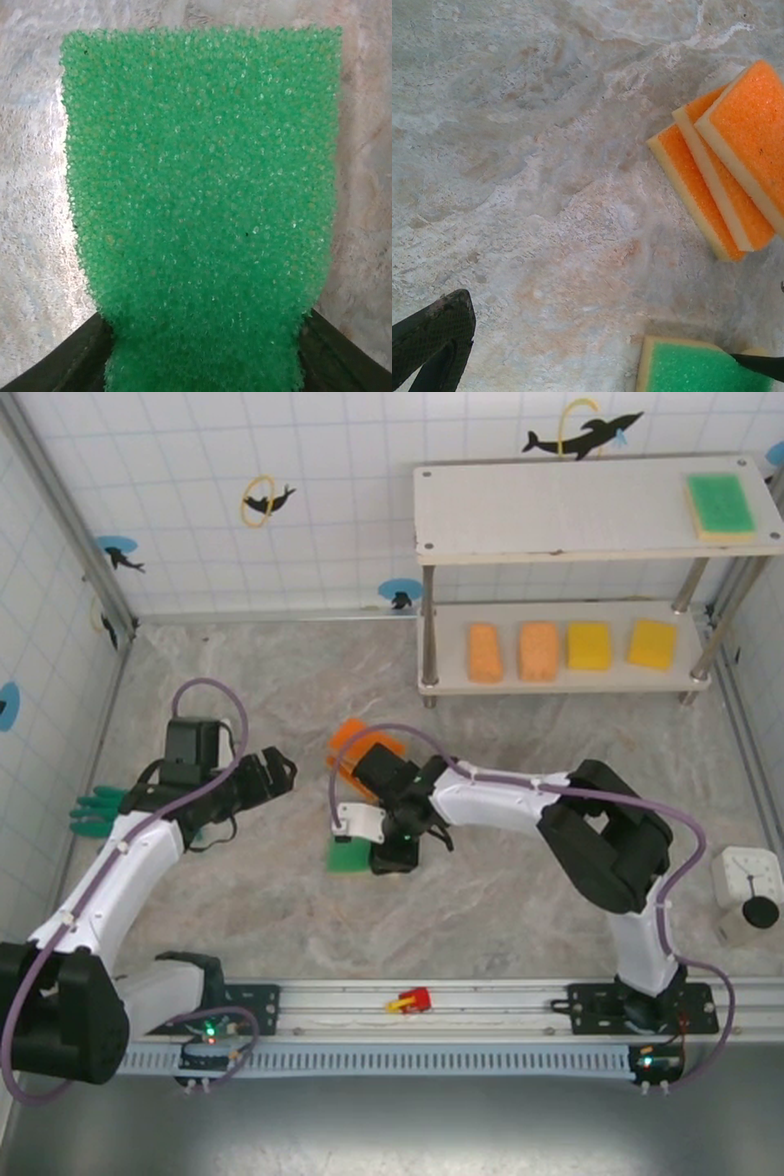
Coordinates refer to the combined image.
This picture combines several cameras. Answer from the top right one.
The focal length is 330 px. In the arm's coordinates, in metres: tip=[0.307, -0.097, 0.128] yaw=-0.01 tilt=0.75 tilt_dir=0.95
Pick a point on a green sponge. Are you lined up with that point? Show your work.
Green sponge: pixel (694, 366)
Where the gripper would land, going straight down: (537, 267)
Offset right in the picture ≈ 0.105 m
Offset up in the picture ≈ -0.072 m
Picture right, in the arm's axes = (cos(yaw), sin(yaw)) = (cos(-0.01), sin(-0.01)) = (1.000, -0.010)
Picture up, in the arm's axes = (-sin(yaw), cos(yaw)) = (0.010, 1.000)
Move = offset right × picture right + offset up × picture up = 0.105 × (1.000, -0.010) + (-0.072) × (0.010, 1.000) = (0.104, -0.073) m
Goal = tip + move = (0.307, -0.097) + (0.104, -0.073) = (0.411, -0.170) m
Distance to move = √(0.104² + (-0.073)²) = 0.127 m
Lined up (within 0.02 m)? 0.127 ≥ 0.02, so no
